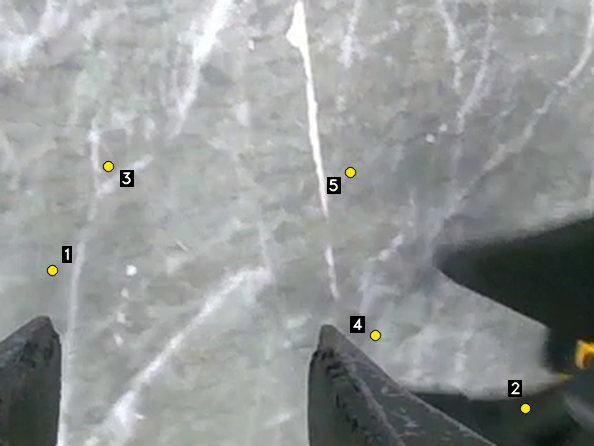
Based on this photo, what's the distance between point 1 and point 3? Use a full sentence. Taking depth into account, point 1 and point 3 are 49 mm apart.
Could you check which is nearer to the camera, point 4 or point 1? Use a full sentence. Out of point 4 and point 1, closest to the camera is point 1.
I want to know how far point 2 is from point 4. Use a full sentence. The estimated distance from point 4 to point 2 is 172 mm.
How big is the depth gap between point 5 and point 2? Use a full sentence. Depth-wise, point 5 exceeds point 2 by 161 mm.
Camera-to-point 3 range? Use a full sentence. The camera's distance to point 3 comes out to 342 mm.
